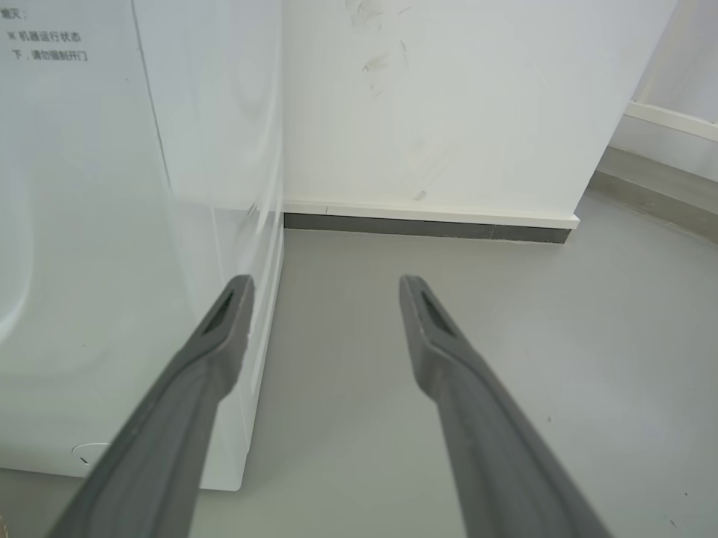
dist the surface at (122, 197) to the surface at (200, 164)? about 5.6 centimetres
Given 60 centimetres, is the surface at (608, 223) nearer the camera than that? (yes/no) no
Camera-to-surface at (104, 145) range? about 14.9 centimetres
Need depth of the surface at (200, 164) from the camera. about 20.9 centimetres
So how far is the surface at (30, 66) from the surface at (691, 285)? about 117.0 centimetres
